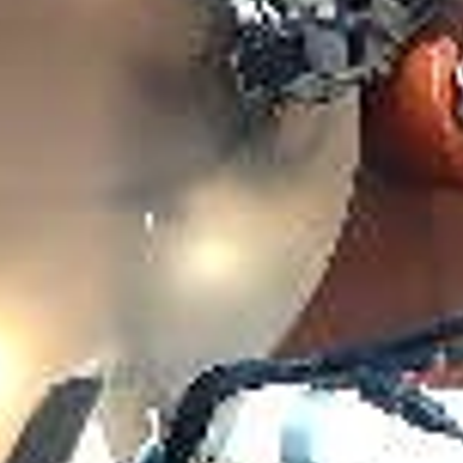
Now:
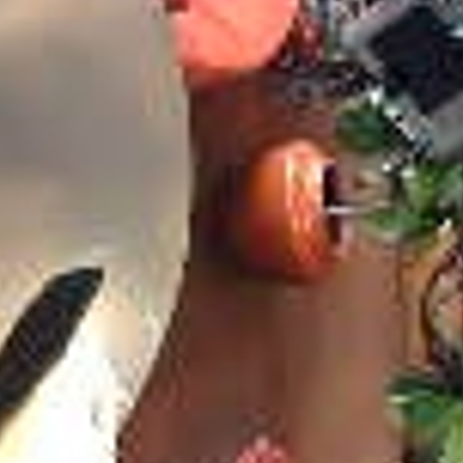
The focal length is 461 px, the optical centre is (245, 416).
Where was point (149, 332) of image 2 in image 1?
[332, 200]
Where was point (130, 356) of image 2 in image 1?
[317, 223]
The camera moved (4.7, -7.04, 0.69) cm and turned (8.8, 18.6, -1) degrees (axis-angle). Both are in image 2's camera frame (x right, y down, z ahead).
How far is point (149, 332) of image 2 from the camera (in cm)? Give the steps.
Match in image 1: (332, 200)
Lens distortion: too large to triangulate
Depth by eye: about 53.7 cm
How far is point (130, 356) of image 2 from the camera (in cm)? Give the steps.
Match in image 1: (317, 223)
Lens distortion: too large to triangulate
Depth by eye: about 51.2 cm
